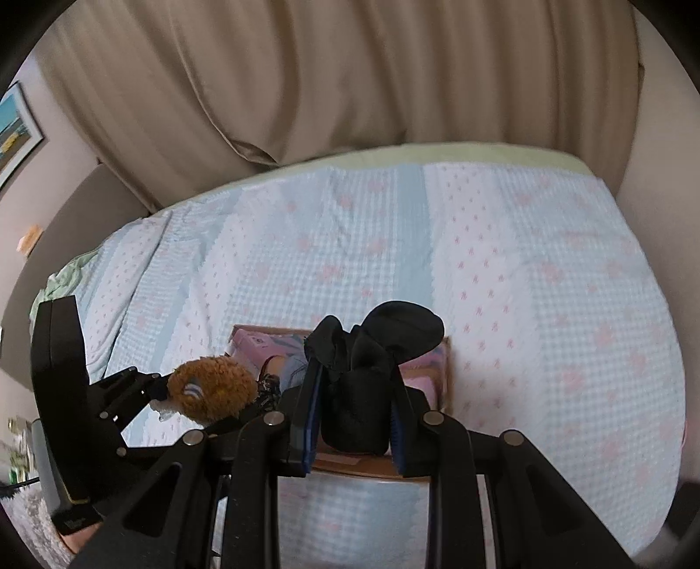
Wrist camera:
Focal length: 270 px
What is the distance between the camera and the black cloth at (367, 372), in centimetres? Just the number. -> 10.3
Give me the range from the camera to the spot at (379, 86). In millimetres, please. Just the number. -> 571
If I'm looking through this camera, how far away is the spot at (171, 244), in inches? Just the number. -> 30.4
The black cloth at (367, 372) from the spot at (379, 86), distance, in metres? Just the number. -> 0.777
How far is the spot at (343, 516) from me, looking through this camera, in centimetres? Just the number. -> 27.9
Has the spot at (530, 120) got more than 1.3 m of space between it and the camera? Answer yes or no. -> no
